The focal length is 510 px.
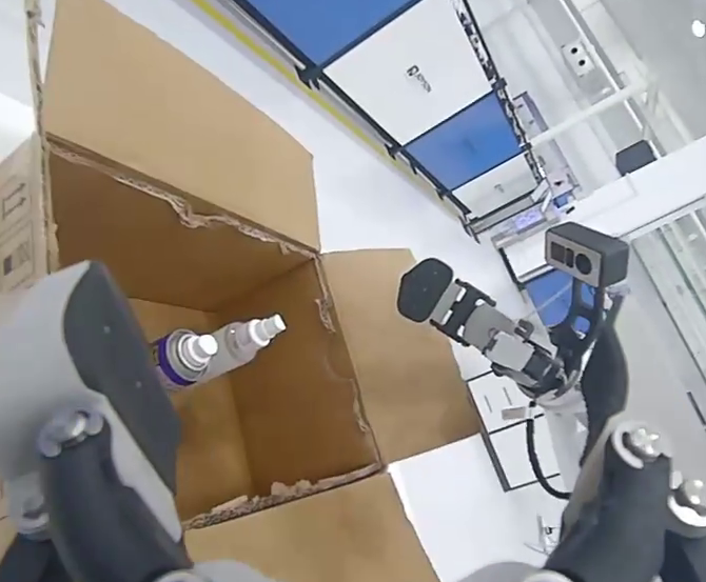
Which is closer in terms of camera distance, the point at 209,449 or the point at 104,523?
the point at 104,523

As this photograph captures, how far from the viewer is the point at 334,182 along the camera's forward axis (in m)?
3.02

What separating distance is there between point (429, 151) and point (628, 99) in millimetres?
2978

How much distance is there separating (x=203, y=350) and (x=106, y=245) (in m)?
0.12

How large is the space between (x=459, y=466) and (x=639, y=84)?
516.5 centimetres

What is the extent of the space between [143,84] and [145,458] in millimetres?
357

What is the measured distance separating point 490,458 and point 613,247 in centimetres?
312.5

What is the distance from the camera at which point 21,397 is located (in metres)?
0.08

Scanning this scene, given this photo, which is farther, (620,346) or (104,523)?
(620,346)

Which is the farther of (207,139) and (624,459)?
(207,139)

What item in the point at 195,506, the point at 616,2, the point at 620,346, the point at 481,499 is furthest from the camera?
the point at 616,2

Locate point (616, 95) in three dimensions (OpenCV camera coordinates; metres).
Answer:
(3.085, -2.295, 5.693)

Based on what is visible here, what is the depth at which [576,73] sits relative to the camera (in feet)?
19.17

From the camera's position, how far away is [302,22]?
9.428 feet

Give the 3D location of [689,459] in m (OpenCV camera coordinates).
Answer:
(0.056, 0.028, 0.082)

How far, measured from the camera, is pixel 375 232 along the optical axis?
10.820 ft

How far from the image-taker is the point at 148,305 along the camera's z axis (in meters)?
0.52

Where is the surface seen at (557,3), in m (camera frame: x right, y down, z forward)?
(2.461, -3.465, 5.814)

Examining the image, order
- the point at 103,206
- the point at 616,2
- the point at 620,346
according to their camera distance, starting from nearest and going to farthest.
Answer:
the point at 620,346 < the point at 103,206 < the point at 616,2

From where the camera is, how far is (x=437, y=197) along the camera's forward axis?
5.39 m

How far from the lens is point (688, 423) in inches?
3.43

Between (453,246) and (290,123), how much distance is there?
8.916ft

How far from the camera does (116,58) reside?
0.35 metres
